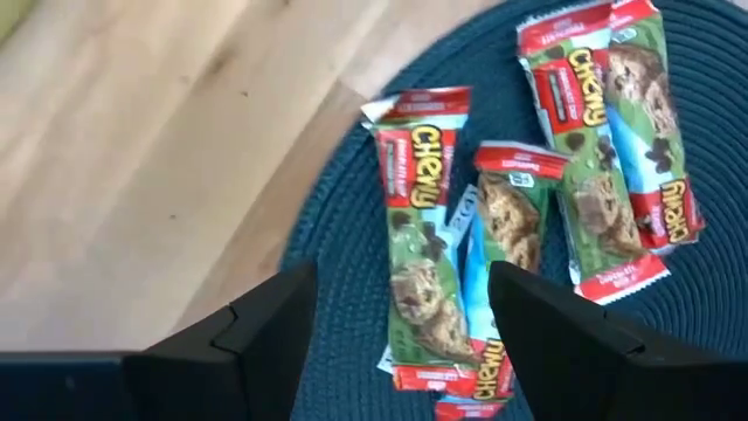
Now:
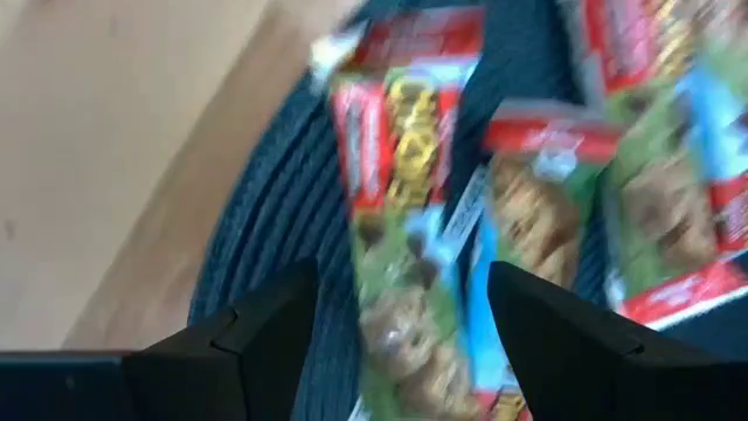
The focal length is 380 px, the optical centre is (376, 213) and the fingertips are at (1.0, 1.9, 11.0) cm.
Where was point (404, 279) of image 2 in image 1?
[420, 254]
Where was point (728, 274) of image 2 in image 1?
[655, 263]
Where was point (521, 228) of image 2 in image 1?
[498, 224]
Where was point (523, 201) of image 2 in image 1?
[498, 206]
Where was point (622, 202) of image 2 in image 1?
[570, 208]
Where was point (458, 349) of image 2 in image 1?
[457, 306]
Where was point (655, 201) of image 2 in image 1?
[593, 208]
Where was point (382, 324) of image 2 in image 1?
[404, 286]
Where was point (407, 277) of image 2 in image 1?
[422, 253]
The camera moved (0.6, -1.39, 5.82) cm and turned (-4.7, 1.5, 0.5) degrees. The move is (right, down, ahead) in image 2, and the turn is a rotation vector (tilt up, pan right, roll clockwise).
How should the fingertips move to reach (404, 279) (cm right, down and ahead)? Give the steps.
In image 1: (420, 254)
Lens distortion: small
Without the rotation = (420, 254) rotated by (4.7, -1.5, -0.5) degrees = (410, 222)
Shift in y = 222 − 279 = -57 px
Pixels from centre = 222 − 213 = 9 px
Depth = (focal length × move down − pixels from centre × move ahead) / shift = (380 × (-1.39) − 9 × 5.82) / (-57) = (-528.2 − 52.38) / (-57) = -580.58 / (-57) = 10.2 cm
Right of the camera = (x − centre x) × depth / focal length = (404 − 376) × 10.2 / 380 = 0.8 cm
Down from the camera = (y − centre y) × depth / focal length = (279 − 213) × 10.2 / 380 = 1.8 cm
From the fingertips = (right, down, depth) − fingertips = (0.8, 1.8, 10.2) − (1.0, 1.9, 11.0) = (-0.2, -0.1, -0.8) cm
Between the fingers? yes
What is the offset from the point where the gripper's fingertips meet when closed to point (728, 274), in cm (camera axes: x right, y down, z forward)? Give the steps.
In image 1: (655, 263)
Lens distortion: small
Without the rotation = (655, 263) rotated by (4.7, -1.5, -0.5) degrees = (638, 229)
Shift in x = 638 − 728 = -90 px
Pixels from centre = 638 − 376 = 262 px
Depth = (focal length × move right − pixels from centre × move ahead) / shift = (380 × 0.6 − 262 × 5.82) / (-90) = (228 − 1524.84) / (-90) = -1296.84 / (-90) = 14.4 cm
Right of the camera ≈ 13.6 cm
Down from the camera ≈ 2.3 cm
From the fingertips = (right, down, depth) − fingertips = (13.6, 2.3, 14.4) − (1.0, 1.9, 11.0) = (12.6, 0.4, 3.4) cm
Between the fingers? no
